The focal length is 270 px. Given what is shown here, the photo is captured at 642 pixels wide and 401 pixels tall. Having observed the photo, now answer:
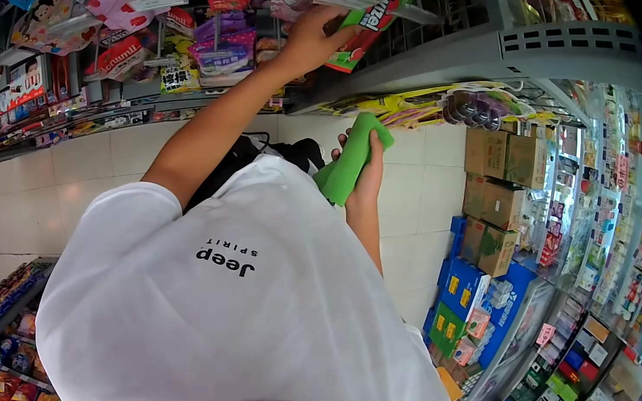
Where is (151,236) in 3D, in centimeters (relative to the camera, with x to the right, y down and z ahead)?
(-14.7, 3.0, 19.7)

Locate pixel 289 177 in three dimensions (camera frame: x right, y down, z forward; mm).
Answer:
(-48, -36, 412)

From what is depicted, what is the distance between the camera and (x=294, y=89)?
2.678ft

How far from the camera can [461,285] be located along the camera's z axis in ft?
5.827

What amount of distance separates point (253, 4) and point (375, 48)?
307mm

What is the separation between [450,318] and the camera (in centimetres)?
181.6

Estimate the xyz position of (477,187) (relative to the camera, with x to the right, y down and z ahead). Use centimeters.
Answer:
(117.4, -11.3, 173.1)

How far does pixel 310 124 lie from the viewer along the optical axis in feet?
4.436

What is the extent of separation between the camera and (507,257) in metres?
1.518

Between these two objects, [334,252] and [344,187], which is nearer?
[334,252]

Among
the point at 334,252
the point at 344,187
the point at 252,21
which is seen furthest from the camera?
the point at 252,21

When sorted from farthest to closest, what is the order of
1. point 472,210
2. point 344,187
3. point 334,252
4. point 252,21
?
point 472,210 → point 252,21 → point 344,187 → point 334,252

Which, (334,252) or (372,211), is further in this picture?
(372,211)

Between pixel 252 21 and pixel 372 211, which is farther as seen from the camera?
pixel 252 21

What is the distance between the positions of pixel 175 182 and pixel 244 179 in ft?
0.358

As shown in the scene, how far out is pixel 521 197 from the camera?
151.1cm

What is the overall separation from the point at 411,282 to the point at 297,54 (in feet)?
6.437

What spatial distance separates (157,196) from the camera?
0.832 feet

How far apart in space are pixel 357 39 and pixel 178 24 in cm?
39.4

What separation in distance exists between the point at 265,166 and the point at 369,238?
215 millimetres

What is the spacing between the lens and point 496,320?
1.587 metres

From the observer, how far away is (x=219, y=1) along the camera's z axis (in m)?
0.316

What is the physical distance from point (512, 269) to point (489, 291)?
29.2 centimetres
